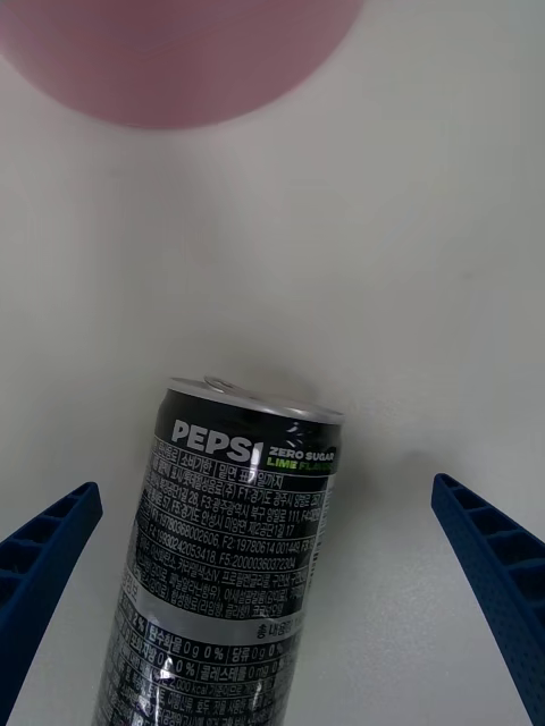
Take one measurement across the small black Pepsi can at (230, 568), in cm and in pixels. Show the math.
Real size ≈ 4.9 cm
Endpoints: (128, 547), (309, 585)
Size in the image = √((309 − 128)² + (585 − 547)²) = 185 px
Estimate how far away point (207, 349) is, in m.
0.153
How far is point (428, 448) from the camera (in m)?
0.147
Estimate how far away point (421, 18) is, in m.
0.159
